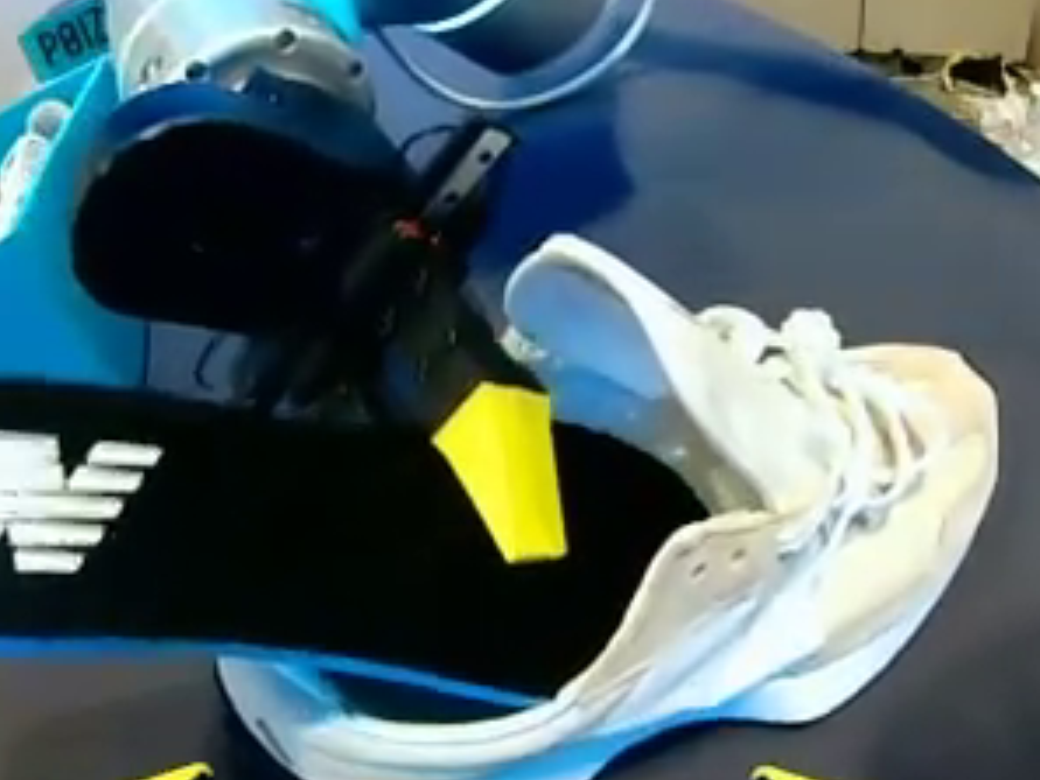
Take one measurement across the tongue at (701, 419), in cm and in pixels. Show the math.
Real size ~ 9.4 cm
Opposite edges: (513, 279), (808, 499)
Size in the image = sqrt((808 - 513)**2 + (499 - 279)**2) = 368 px
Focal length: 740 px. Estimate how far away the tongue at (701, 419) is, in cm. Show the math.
Depth = focal length * real size / size in the image = 740 * 9.4 / 368 = 18.9 cm
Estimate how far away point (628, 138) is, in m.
0.49
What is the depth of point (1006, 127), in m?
1.66
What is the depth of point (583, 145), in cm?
48.8
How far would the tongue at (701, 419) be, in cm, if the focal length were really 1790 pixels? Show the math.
Depth = focal length * real size / size in the image = 1790 * 9.4 / 368 = 45.7 cm
